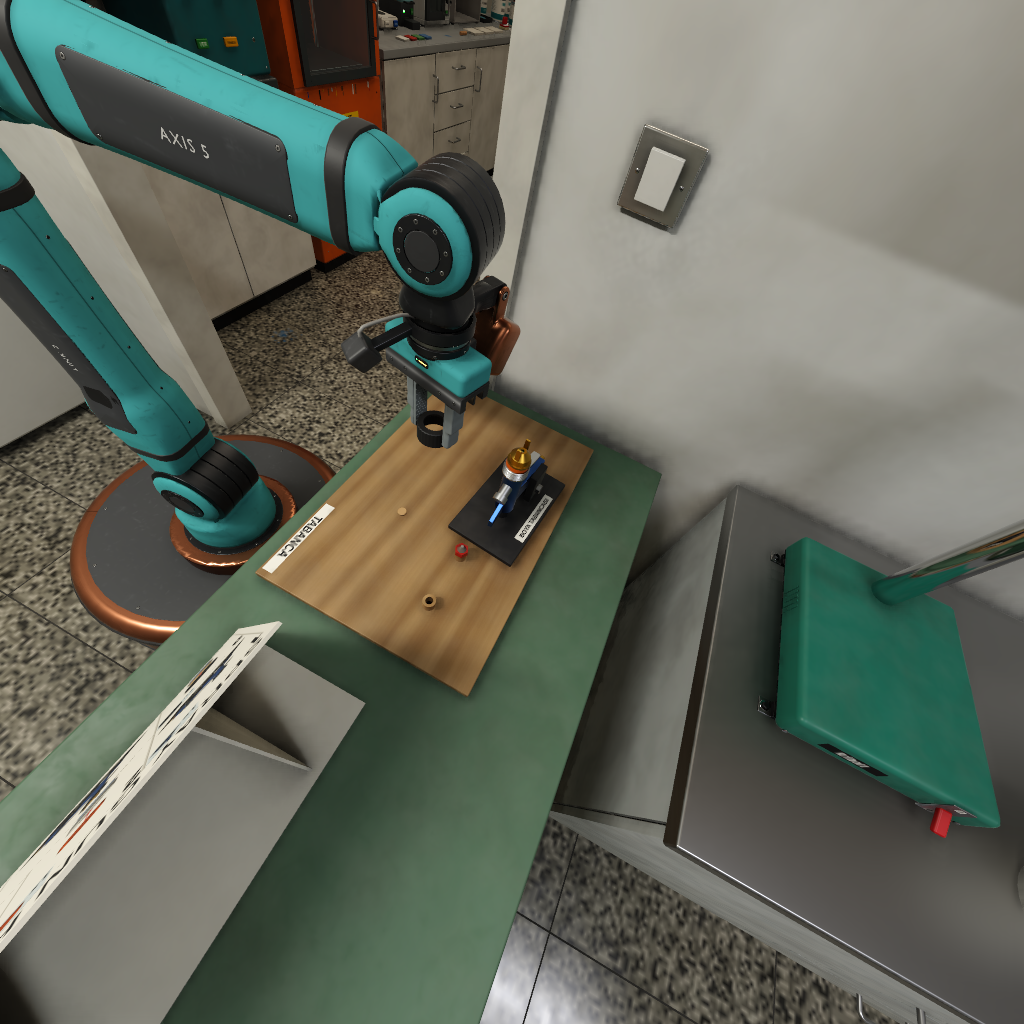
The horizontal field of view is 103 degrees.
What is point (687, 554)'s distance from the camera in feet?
2.926

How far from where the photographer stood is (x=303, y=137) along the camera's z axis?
0.285 m

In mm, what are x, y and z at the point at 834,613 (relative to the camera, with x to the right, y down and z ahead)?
(483, 152, 606)

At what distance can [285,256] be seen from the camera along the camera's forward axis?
2031 millimetres

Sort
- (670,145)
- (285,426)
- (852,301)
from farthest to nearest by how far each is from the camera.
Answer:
(285,426) → (852,301) → (670,145)

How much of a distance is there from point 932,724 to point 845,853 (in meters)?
0.209

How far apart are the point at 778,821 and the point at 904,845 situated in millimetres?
172

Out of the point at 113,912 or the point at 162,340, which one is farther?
the point at 162,340

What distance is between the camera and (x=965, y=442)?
596mm

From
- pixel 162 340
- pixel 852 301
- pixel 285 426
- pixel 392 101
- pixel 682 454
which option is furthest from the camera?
pixel 392 101

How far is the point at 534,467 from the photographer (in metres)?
0.673

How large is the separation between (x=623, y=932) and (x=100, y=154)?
2324 millimetres

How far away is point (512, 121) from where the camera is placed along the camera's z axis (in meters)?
0.544

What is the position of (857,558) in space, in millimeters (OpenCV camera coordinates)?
(649, 87, 761)

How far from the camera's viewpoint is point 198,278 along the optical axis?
5.606ft

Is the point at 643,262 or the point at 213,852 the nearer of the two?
the point at 213,852

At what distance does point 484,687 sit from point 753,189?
2.371ft

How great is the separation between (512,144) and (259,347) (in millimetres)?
1858

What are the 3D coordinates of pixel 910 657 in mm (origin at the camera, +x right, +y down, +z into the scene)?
(581, 212, 590)

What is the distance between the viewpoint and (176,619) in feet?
2.817

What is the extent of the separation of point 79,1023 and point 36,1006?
0.039 meters

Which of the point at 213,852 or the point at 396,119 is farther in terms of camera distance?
the point at 396,119

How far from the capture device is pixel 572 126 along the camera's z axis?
1.747ft
